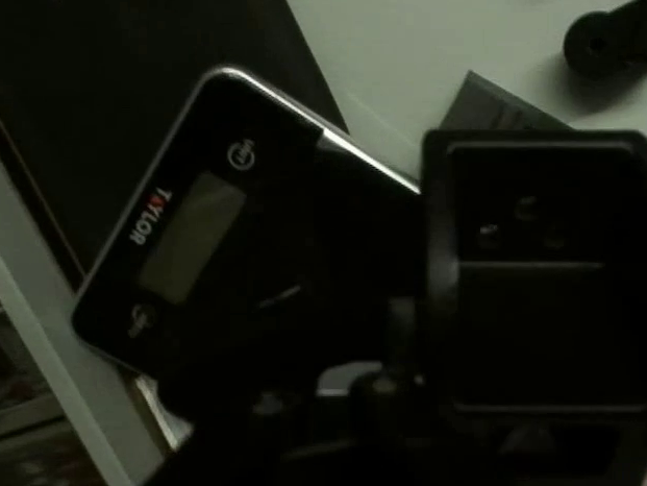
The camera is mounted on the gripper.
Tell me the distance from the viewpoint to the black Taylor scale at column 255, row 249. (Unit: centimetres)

33 cm.

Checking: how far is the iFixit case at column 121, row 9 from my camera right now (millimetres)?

316 mm.

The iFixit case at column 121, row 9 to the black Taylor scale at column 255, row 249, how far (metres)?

0.11 m.

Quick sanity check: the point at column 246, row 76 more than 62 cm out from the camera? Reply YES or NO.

NO.

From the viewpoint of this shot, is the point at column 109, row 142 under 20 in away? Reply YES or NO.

YES.

